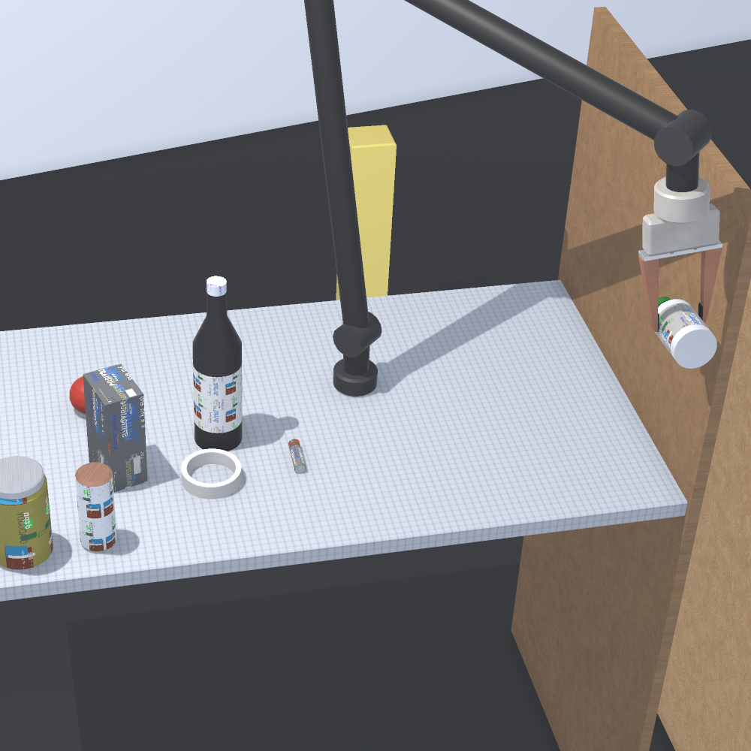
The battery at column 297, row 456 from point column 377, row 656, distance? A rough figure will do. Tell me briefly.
Roughly 4 ft.

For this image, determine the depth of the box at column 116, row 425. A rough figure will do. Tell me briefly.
Depth: 8 ft.

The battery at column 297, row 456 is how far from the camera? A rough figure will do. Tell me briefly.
Close to 9 ft.

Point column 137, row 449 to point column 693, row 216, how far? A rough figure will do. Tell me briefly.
Roughly 3 ft.

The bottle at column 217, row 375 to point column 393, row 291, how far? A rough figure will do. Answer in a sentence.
I get 7 ft.

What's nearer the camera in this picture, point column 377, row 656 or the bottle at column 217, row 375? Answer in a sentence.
The bottle at column 217, row 375 is nearer the lens.

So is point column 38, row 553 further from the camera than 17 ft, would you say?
Nope

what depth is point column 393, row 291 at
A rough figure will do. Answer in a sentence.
Point column 393, row 291 sits about 16 ft away.

